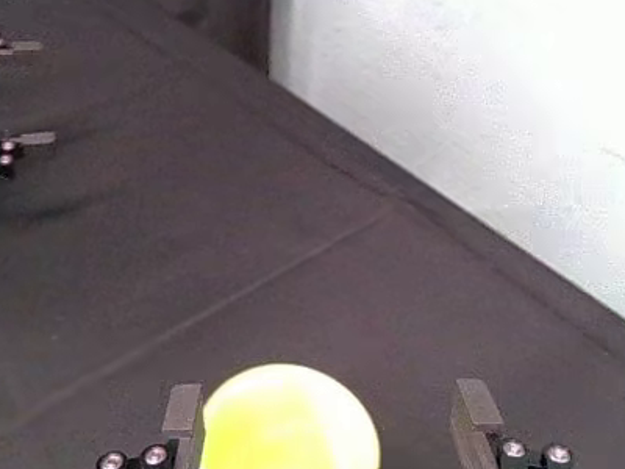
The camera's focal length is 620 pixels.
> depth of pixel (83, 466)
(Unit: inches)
In this image, the depth of pixel (83, 466) is roughly 12.2in.
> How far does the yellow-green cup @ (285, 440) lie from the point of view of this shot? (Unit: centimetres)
The yellow-green cup @ (285, 440) lies at roughly 24.0cm from the camera.
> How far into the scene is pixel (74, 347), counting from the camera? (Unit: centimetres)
Seen from the camera, pixel (74, 347) lies at a depth of 36.3cm.
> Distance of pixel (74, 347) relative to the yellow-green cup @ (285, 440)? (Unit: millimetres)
Straight-line distance, the yellow-green cup @ (285, 440) to pixel (74, 347): 181mm.
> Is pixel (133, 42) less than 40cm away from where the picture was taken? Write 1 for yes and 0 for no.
0
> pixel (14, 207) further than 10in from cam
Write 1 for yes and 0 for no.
1
